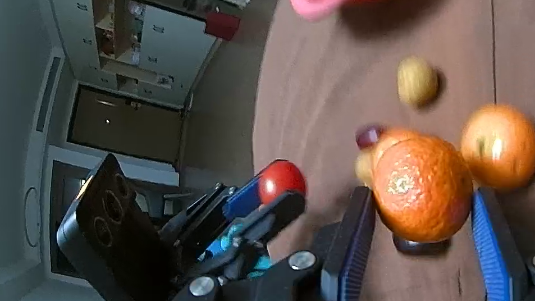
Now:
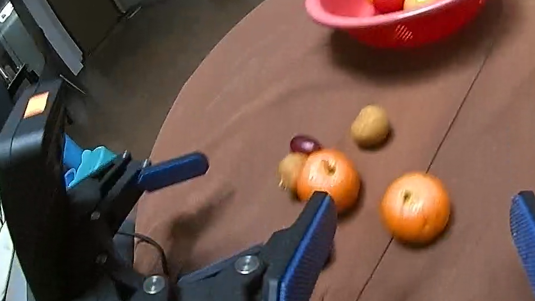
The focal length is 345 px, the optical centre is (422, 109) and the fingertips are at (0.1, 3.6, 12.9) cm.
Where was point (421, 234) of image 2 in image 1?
[516, 174]
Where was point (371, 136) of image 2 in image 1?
[421, 92]
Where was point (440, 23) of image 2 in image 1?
out of view
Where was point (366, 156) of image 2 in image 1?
[431, 114]
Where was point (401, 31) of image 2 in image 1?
out of view
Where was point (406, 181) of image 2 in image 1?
[474, 128]
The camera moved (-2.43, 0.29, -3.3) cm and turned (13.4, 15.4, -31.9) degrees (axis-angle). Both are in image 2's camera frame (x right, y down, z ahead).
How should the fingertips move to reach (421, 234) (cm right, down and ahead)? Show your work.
Match in image 1: (516, 174)
Lens distortion: small
Without the rotation = (516, 174) rotated by (-13.4, -15.4, 31.9) degrees = (355, 275)
Shift in x = 355 − 421 = -66 px
Pixels from centre = 355 − 422 = -67 px
Depth = (focal length × move right − pixels from centre × move ahead) / shift = (345 × (-2.43) − (-67) × (-3.3)) / (-66) = (-838.35 − 221.1) / (-66) = -1059.45 / (-66) = 16.1 cm
Right of the camera ≈ -0.1 cm
Down from the camera ≈ 6.1 cm
Offset = (right, down, depth) − fingertips = (-0.1, 6.1, 16.1) − (0.1, 3.6, 12.9) = (-0.2, 2.5, 3.2) cm
Would closing now pinch that exact spot? no
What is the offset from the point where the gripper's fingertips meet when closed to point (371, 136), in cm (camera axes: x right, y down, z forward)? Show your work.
Match in image 1: (421, 92)
Lens distortion: small
Without the rotation = (421, 92) rotated by (-13.4, -15.4, 31.9) degrees = (317, 146)
Shift in x = 317 − 371 = -54 px
Pixels from centre = 317 − 422 = -105 px
Depth = (focal length × move right − pixels from centre × move ahead) / shift = (345 × (-2.43) − (-105) × (-3.3)) / (-54) = (-838.35 − 346.5) / (-54) = -1184.85 / (-54) = 21.9 cm
Right of the camera = (x − centre x) × depth / focal length = (371 − 422) × 21.9 / 345 = -3.2 cm
Down from the camera = (y − centre y) × depth / focal length = (136 − 109) × 21.9 / 345 = 1.7 cm
Offset = (right, down, depth) − fingertips = (-3.2, 1.7, 21.9) − (0.1, 3.6, 12.9) = (-3.3, -1.9, 9.0) cm
Would closing now pinch that exact spot? no
